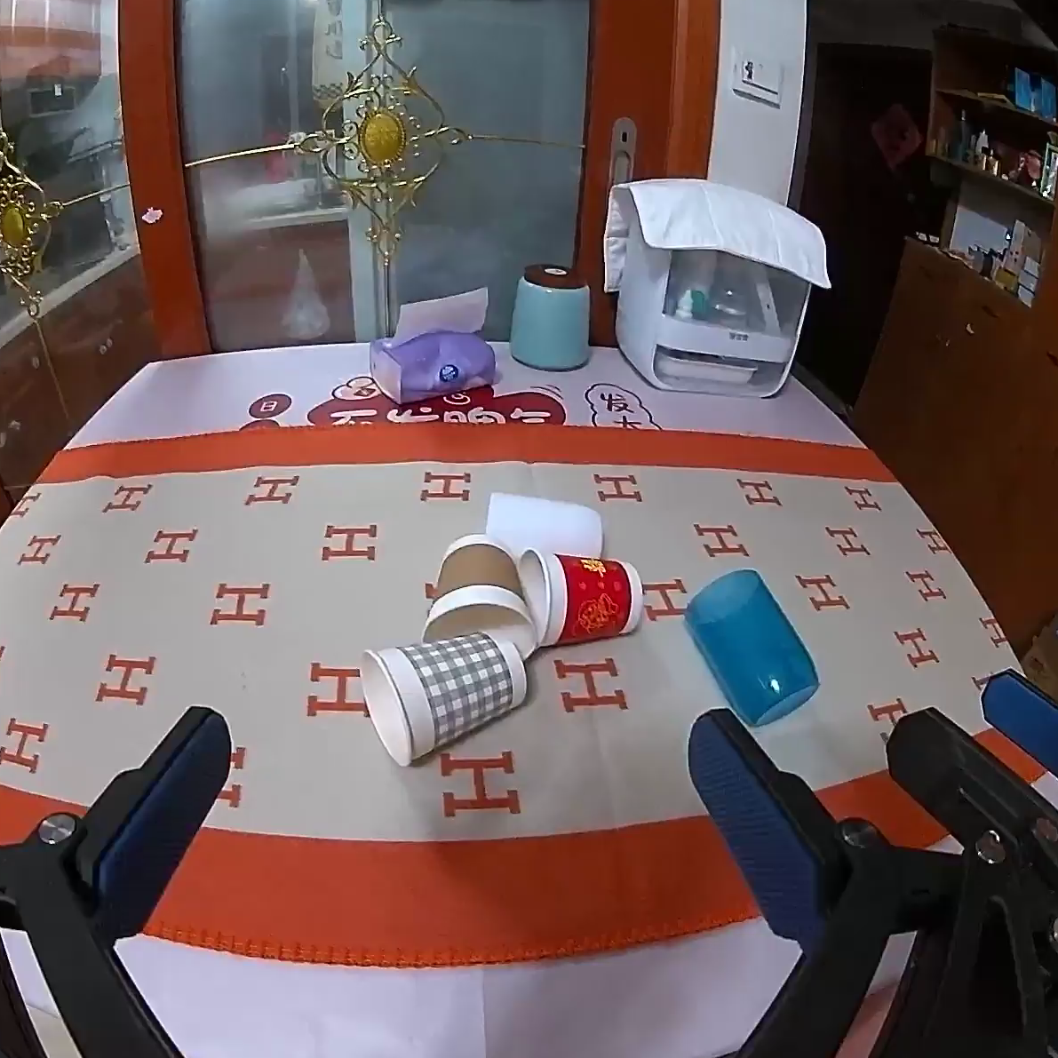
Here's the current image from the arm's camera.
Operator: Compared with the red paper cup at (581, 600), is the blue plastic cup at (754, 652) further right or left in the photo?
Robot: Right
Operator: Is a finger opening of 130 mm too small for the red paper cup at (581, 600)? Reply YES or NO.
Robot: NO
